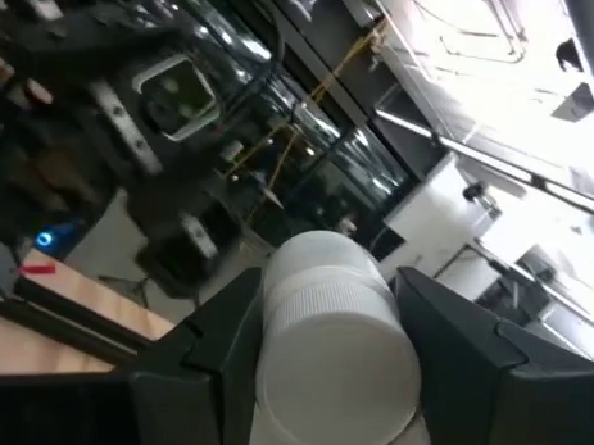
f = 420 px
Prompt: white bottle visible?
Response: Yes

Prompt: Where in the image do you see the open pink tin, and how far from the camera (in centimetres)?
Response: Not in frame

